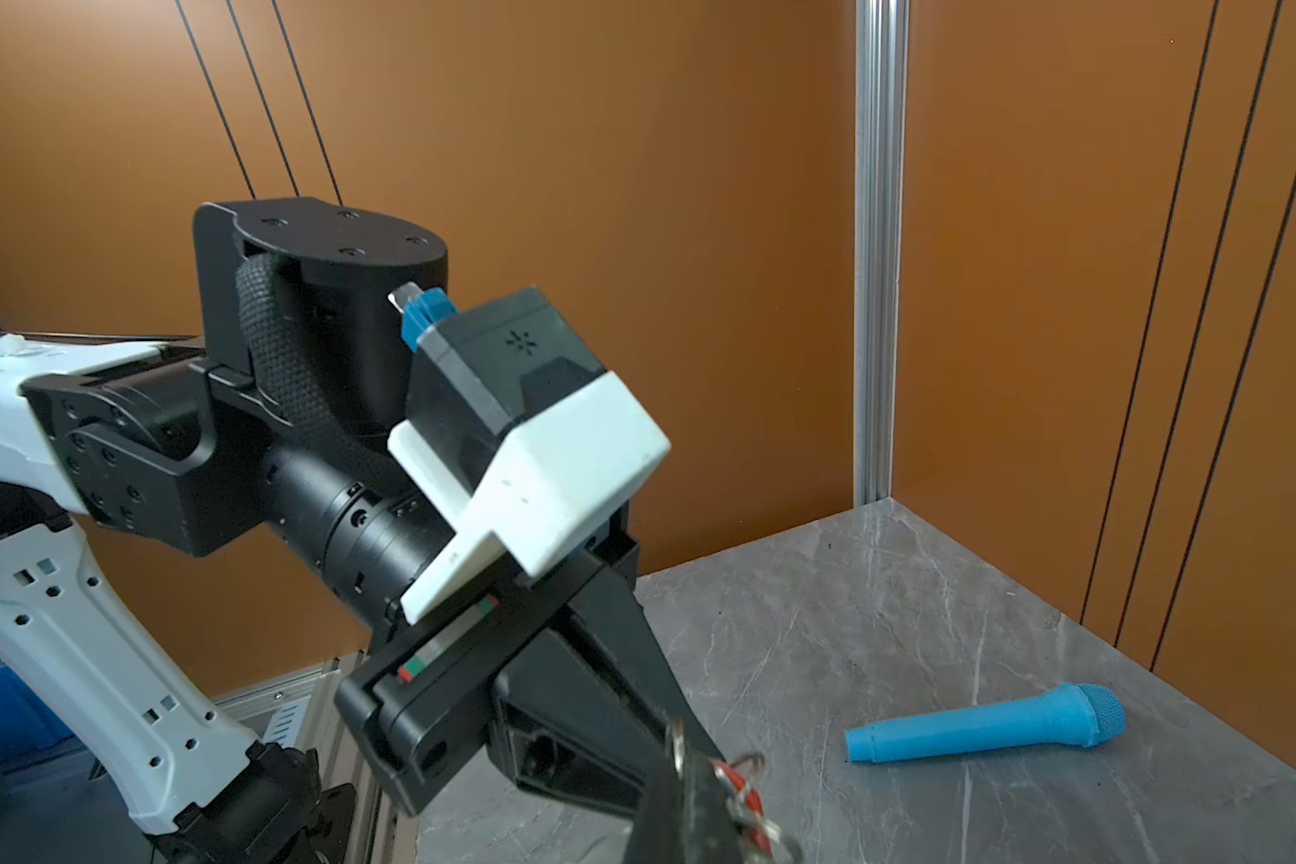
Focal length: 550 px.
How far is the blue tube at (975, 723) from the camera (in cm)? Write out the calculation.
True size ≈ 23.2 cm
Edges: (845, 733), (1124, 712)
Size in the image = √((1124 - 845)² + (733 - 712)²) = 280 px
Distance = focal length × true size / size in the image = 550 × 23.2 / 280 = 45.6 cm
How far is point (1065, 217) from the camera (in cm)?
52.3
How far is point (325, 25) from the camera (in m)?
0.511
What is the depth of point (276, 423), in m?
0.178
